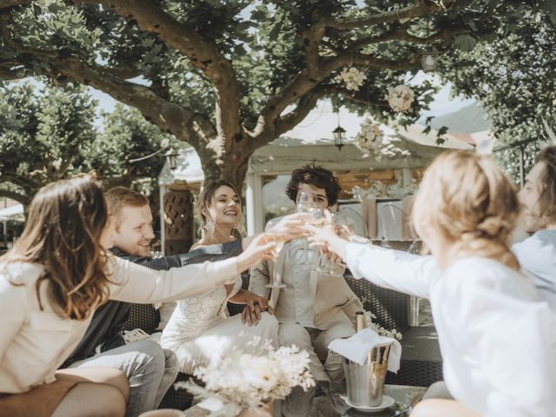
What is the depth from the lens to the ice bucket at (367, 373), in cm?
241.8
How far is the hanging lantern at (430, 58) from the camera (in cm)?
600.0
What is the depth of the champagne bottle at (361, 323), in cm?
277.7
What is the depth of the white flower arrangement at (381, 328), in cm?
384.4
